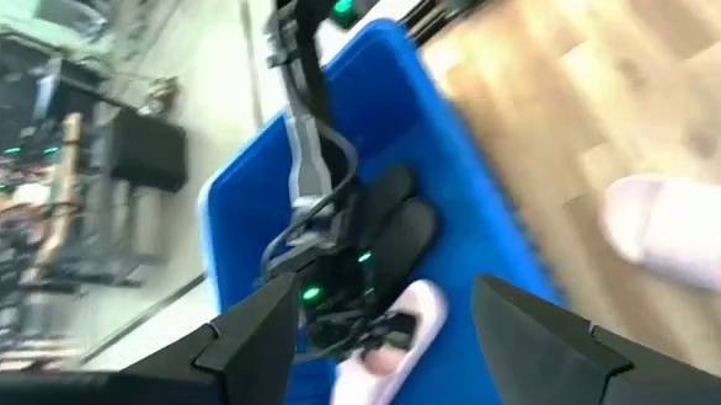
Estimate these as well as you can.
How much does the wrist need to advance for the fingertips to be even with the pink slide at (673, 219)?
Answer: About 26.8 centimetres, forward only.
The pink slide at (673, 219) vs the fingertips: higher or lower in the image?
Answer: In the image, the pink slide at (673, 219) appears higher than the fingertips.
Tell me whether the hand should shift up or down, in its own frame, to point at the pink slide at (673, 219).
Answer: It's down.
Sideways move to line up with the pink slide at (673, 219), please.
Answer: Roughly 29.6 centimetres right.
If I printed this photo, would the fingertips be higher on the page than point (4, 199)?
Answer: No.
